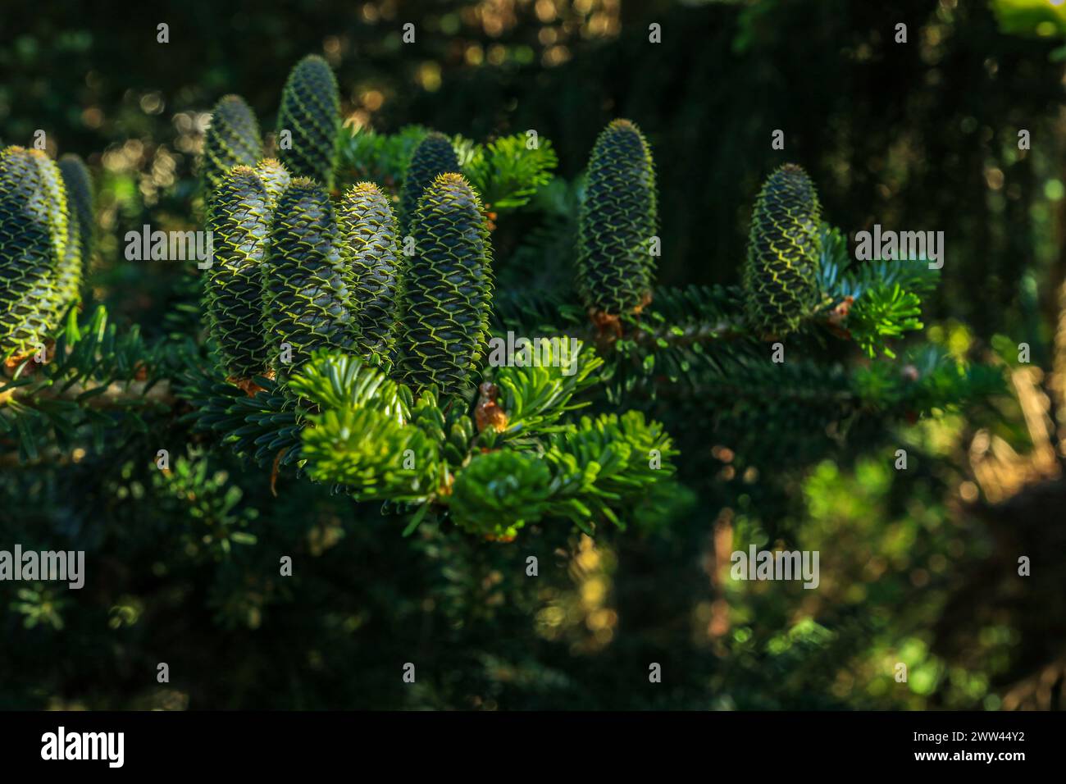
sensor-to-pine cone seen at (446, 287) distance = 16 in
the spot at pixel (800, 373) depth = 21 in
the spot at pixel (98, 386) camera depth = 18 in
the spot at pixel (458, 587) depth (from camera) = 24 in
